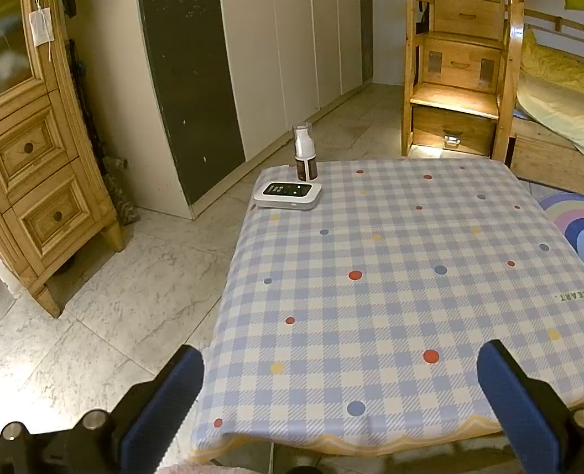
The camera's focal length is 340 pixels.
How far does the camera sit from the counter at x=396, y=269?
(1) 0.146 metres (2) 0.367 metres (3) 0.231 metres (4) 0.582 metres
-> 2
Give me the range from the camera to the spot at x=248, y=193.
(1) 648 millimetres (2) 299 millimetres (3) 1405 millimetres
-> 3
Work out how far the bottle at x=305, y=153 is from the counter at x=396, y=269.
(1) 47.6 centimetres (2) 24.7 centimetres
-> 2
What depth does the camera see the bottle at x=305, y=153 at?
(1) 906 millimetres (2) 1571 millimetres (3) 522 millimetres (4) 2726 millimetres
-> 3
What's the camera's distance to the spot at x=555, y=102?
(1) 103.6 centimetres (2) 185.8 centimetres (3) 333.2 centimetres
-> 1
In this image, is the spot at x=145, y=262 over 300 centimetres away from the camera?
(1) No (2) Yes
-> 1
